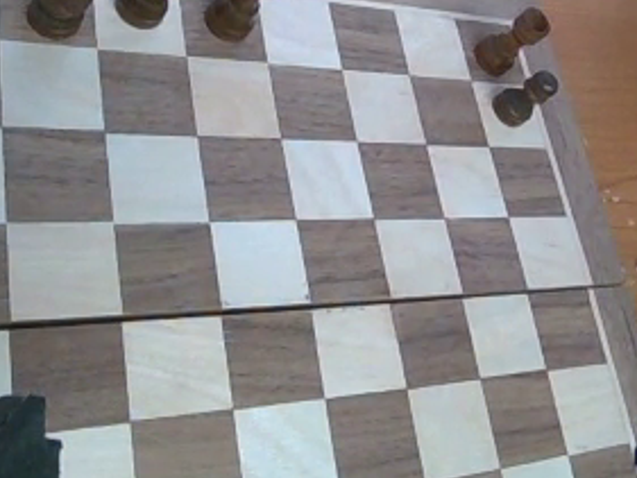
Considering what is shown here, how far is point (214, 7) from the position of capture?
0.30 meters

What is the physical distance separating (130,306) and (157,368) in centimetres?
1.9

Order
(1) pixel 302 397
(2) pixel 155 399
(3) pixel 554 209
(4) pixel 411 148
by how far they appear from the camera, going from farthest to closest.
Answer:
(3) pixel 554 209 > (4) pixel 411 148 > (1) pixel 302 397 > (2) pixel 155 399

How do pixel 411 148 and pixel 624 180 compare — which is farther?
pixel 624 180

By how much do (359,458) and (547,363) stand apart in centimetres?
8.8

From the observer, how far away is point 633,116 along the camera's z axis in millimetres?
440

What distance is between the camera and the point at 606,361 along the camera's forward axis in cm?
34.2

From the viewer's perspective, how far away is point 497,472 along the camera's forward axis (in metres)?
0.30

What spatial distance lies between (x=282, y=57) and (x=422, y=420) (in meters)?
0.13

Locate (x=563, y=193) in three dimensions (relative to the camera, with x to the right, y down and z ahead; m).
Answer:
(0.100, -0.019, 0.361)

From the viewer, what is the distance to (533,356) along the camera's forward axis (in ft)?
1.07

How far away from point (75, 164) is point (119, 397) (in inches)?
2.76

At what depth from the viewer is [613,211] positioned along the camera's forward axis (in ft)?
1.34

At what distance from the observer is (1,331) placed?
24.3 centimetres

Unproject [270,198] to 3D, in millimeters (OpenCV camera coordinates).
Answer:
(-16, -14, 295)

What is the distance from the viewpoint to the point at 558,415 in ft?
1.06

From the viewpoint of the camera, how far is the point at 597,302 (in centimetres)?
35.0

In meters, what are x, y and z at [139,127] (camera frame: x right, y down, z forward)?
(-0.057, -0.036, 0.282)

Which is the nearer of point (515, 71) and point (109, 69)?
point (109, 69)

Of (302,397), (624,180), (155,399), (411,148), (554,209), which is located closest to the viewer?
(155,399)

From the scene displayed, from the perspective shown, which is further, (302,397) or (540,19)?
(540,19)

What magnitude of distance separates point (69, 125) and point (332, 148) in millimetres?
92

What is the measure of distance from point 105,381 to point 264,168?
0.09m
